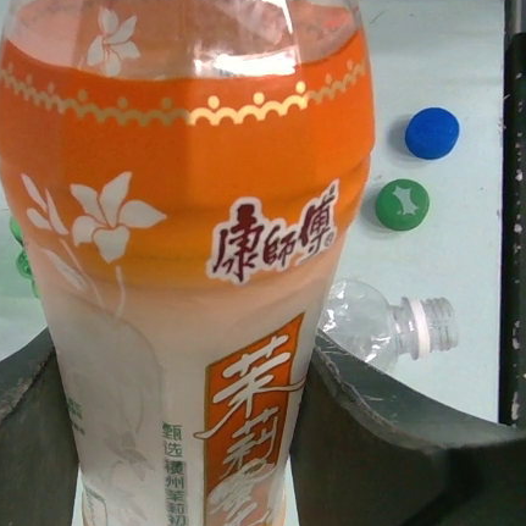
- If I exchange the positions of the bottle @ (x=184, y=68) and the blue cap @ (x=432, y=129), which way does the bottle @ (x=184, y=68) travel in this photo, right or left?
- Right.
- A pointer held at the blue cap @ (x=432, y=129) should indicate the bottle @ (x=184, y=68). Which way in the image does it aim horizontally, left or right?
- Left.
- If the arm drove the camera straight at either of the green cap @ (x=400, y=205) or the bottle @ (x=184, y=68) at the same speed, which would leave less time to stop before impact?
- The bottle.
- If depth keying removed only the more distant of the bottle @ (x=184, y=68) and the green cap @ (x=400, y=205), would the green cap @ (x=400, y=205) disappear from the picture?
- Yes.
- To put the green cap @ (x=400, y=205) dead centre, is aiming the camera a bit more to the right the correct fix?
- Yes.
